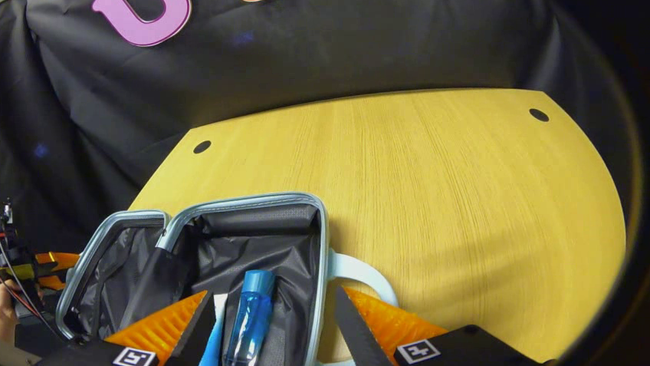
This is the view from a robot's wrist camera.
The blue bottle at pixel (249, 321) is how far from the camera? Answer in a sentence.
Its depth is about 22.7 cm.
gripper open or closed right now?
It's open.
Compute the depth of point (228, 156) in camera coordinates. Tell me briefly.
Close to 52.3 cm.
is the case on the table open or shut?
The case is open.
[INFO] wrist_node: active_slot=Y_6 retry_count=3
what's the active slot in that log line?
Y_6
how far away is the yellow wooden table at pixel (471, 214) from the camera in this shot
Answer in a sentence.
That's 31.3 cm.
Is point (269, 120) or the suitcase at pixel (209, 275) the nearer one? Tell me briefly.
The suitcase at pixel (209, 275).
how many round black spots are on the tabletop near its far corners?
There are two round black spots.
